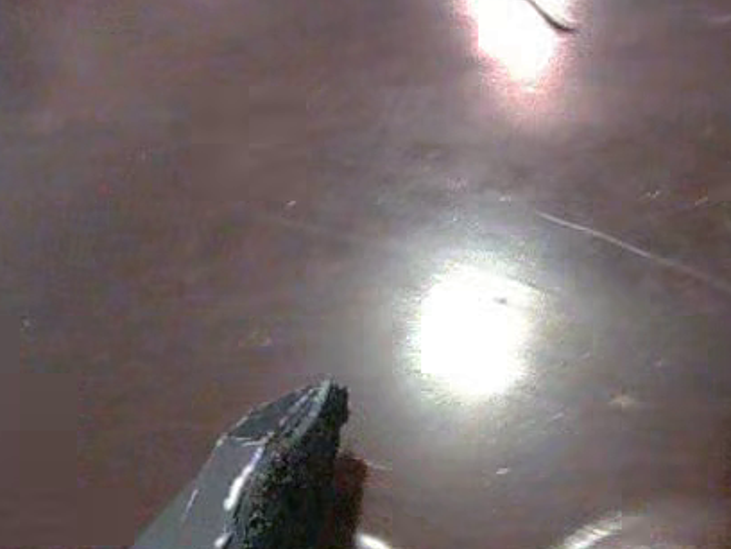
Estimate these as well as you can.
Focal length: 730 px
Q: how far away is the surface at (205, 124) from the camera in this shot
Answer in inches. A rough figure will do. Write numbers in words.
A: seven inches
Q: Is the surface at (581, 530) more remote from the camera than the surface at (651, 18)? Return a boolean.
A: false
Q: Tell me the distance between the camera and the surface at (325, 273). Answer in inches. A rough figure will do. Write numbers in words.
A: six inches
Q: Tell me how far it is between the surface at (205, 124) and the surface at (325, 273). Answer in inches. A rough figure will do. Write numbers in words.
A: two inches
